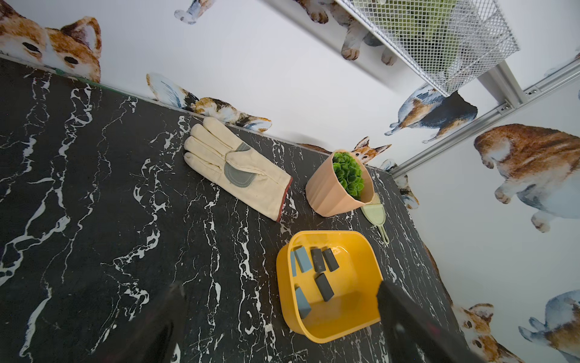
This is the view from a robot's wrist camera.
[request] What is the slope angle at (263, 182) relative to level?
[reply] Approx. 4°.
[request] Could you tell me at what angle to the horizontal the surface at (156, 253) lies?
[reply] Approx. 0°.
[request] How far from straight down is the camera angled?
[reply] Approx. 46°.
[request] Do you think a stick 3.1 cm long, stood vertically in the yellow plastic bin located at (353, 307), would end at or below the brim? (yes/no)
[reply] Yes.
